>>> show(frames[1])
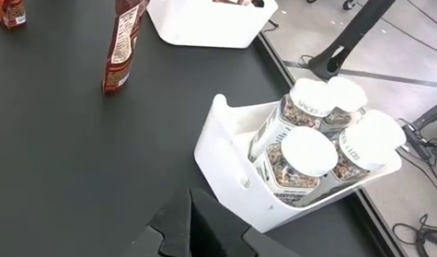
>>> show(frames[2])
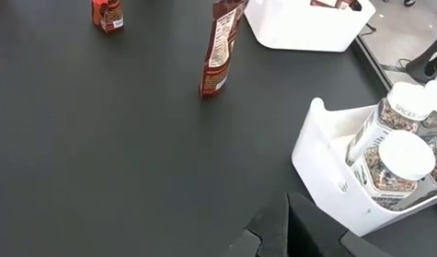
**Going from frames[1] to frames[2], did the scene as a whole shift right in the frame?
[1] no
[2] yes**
2

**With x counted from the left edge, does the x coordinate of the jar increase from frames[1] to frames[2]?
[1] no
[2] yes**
2

